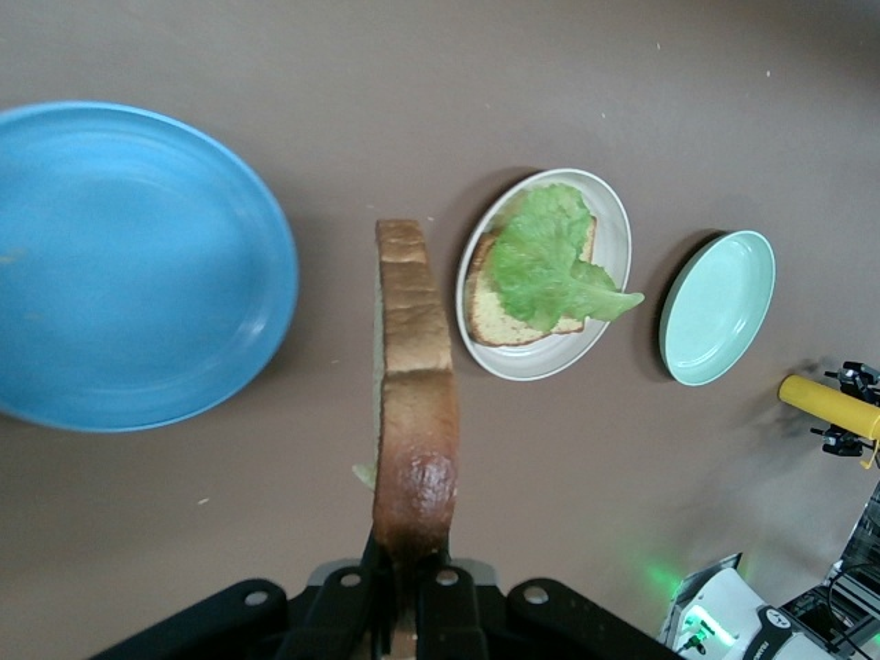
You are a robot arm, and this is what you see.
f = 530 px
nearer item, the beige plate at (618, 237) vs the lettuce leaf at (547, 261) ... the lettuce leaf
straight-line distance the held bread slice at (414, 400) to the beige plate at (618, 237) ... 47 cm
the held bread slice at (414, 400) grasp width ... 2 cm
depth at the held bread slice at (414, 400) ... 12 cm
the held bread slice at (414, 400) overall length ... 10 cm
